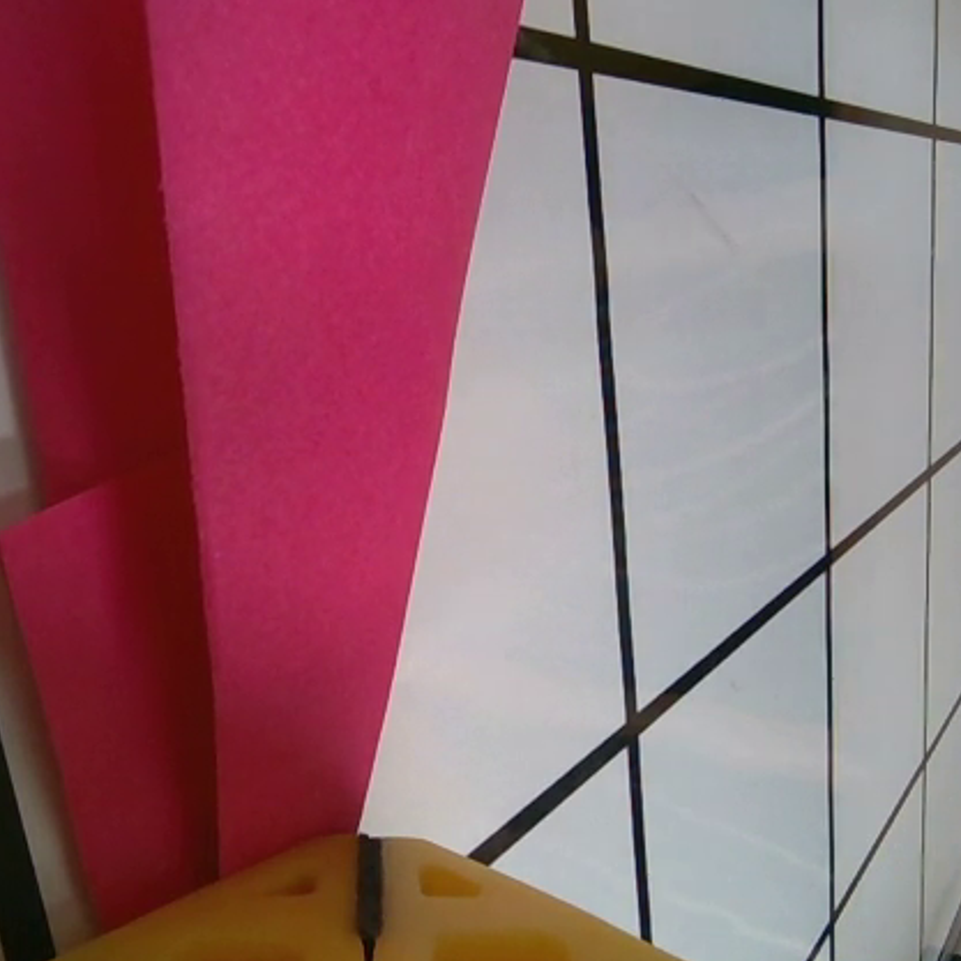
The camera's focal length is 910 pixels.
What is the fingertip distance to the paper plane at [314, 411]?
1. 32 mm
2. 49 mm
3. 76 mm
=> 2.
